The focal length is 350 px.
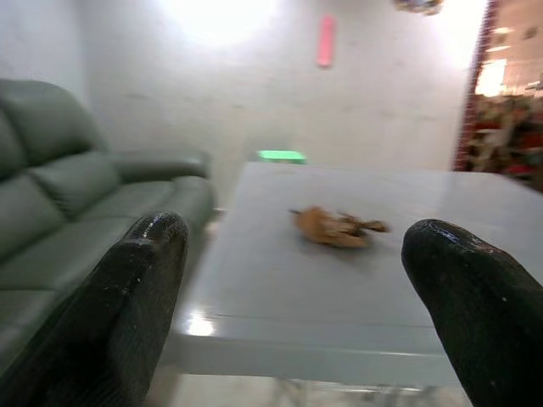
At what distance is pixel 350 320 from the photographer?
1.147 feet

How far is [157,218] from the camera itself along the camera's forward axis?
10.0 cm

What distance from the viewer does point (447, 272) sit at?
8.1 centimetres

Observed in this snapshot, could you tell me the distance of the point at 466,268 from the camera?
0.247 feet

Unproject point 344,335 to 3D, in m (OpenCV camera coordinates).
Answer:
(0.068, 0.124, 0.329)

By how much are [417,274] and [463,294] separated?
2.0 cm

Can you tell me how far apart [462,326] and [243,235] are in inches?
19.13

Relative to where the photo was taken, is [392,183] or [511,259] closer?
[511,259]

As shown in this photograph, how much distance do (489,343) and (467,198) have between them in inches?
34.00

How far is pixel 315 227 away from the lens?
0.52 meters

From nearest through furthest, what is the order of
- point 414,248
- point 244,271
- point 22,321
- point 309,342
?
point 414,248
point 309,342
point 244,271
point 22,321

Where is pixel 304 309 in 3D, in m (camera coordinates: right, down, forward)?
(0.032, 0.111, 0.366)

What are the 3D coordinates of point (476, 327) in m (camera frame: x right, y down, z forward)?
(0.041, 0.025, 0.070)

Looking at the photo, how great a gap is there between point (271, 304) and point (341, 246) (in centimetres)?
17.7

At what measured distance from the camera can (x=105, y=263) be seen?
0.239 ft

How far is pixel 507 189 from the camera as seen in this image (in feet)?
2.90

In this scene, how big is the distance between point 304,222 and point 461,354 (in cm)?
45.7

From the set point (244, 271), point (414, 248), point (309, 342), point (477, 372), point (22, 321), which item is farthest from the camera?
point (22, 321)

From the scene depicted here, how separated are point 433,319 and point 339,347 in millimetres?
248

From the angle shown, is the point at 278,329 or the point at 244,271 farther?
the point at 244,271

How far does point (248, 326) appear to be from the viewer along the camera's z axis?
1.126ft

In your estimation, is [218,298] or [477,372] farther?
[218,298]

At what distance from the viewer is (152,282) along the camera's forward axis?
72mm
